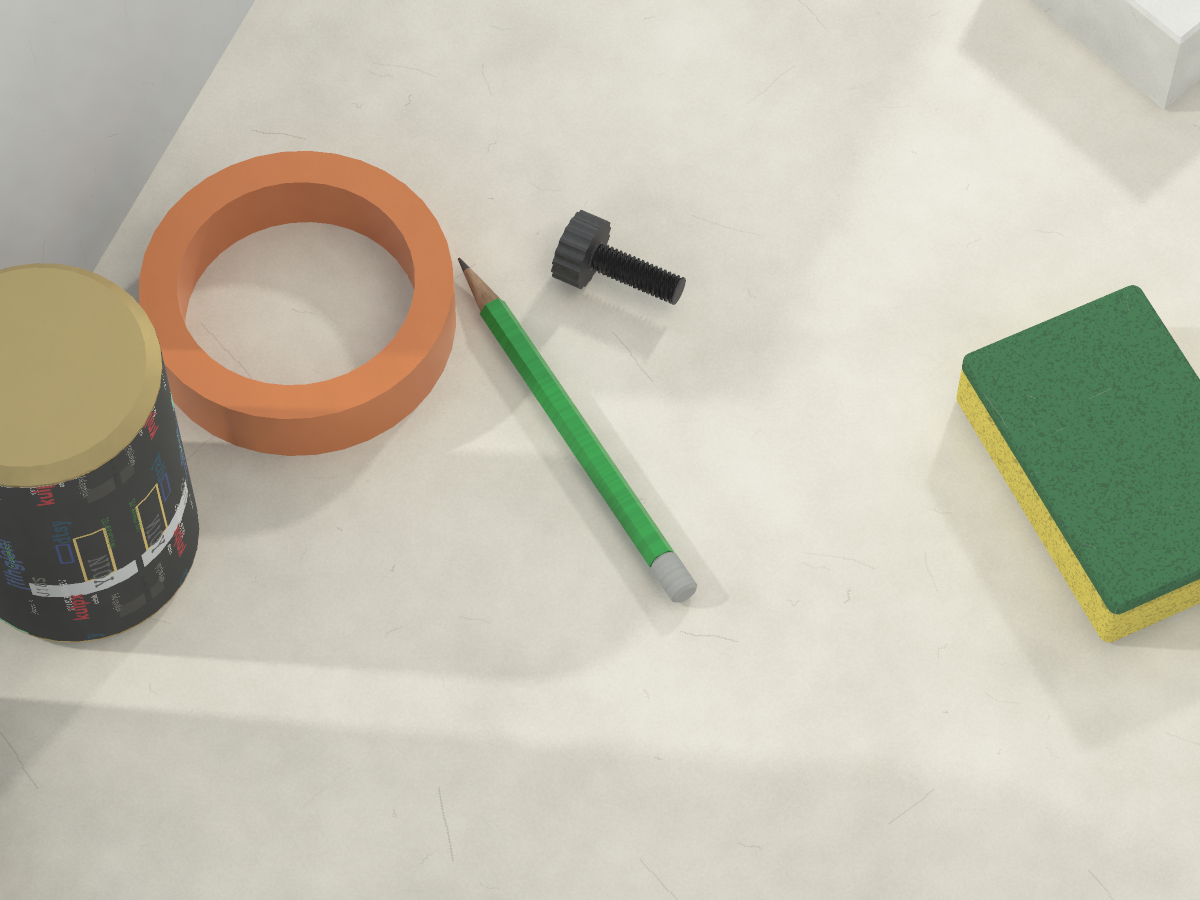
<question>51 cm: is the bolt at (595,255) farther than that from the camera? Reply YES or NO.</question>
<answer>YES</answer>
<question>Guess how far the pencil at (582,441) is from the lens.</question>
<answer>108.4 cm</answer>
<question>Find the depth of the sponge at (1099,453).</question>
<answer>106.1 cm</answer>
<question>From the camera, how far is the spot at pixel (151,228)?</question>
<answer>113.3 cm</answer>
